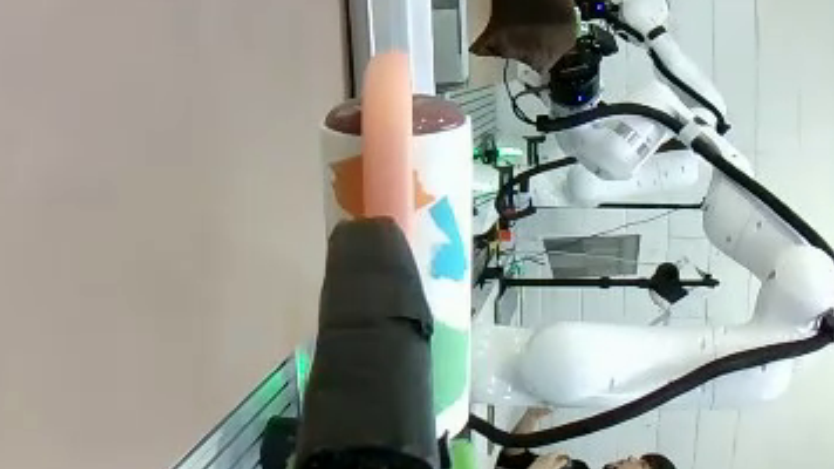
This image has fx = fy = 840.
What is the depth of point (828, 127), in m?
3.449
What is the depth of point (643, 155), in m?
1.301
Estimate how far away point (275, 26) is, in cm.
64.4
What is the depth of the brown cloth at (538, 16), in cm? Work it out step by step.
Physical size ≈ 11.4 cm
Opposite edges: (493, 5), (578, 26)
Apparent size = sqrt((578 - 493)^2 + (26 - 5)^2) = 88 px
Depth = focal length * physical size / apparent size = 840 * 11.4 / 88 = 108.8 cm
